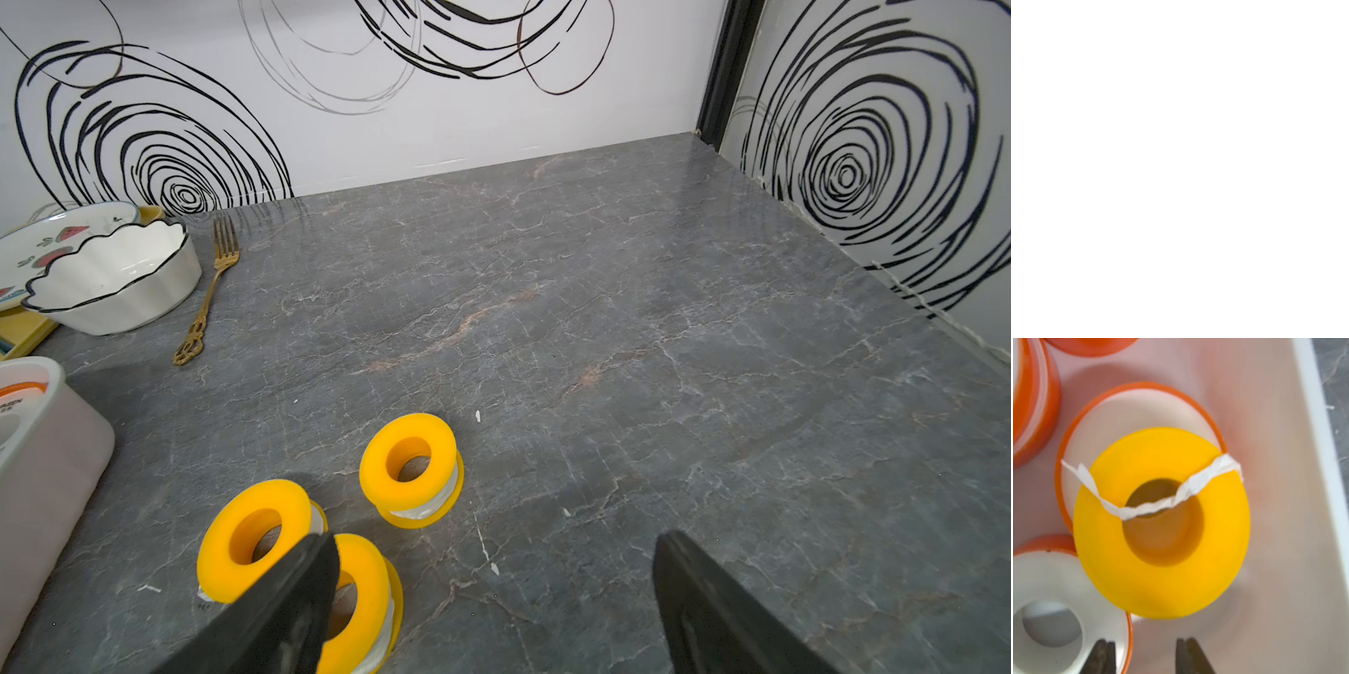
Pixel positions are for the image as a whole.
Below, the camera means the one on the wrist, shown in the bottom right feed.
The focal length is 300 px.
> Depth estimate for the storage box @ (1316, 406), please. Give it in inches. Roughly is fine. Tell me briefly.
Looking through the camera, the storage box @ (1316, 406) is about 4in away.
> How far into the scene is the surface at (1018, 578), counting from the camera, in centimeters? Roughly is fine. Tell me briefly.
Seen from the camera, the surface at (1018, 578) lies at a depth of 11cm.
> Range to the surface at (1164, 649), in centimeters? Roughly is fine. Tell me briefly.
The surface at (1164, 649) appears at a camera distance of 15cm.
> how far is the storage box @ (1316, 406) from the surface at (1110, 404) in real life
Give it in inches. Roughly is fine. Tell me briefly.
The estimated distance from the storage box @ (1316, 406) to the surface at (1110, 404) is 3in.
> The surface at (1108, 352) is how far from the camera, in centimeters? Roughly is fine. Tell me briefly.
Looking through the camera, the surface at (1108, 352) is about 13cm away.
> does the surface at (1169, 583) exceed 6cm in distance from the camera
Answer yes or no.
yes
